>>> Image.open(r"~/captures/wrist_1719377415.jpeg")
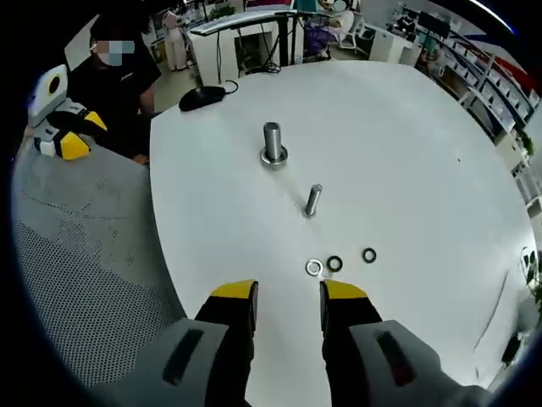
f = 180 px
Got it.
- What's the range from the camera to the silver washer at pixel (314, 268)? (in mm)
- about 184 mm
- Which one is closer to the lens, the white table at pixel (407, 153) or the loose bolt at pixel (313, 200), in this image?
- the loose bolt
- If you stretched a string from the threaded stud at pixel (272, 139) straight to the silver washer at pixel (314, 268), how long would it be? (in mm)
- about 152 mm
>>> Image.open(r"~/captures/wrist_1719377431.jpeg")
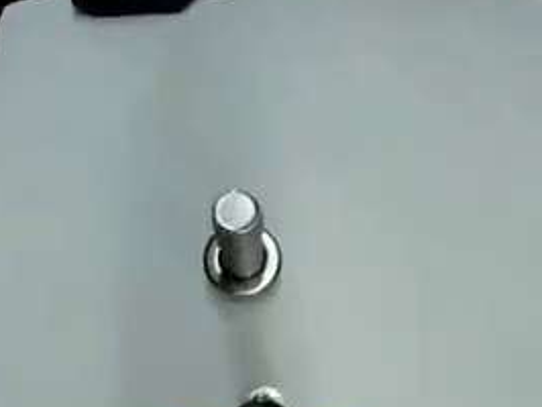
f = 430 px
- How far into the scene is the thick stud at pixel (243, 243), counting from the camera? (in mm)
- about 166 mm
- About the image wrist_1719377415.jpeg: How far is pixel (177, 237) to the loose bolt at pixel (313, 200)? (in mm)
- about 175 mm
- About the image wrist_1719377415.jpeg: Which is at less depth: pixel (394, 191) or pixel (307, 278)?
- pixel (307, 278)
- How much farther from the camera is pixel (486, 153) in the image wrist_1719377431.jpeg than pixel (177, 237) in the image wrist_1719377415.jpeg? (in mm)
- 52 mm
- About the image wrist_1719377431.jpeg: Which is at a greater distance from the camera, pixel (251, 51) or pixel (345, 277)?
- pixel (251, 51)
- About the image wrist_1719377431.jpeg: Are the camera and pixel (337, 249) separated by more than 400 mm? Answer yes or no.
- no
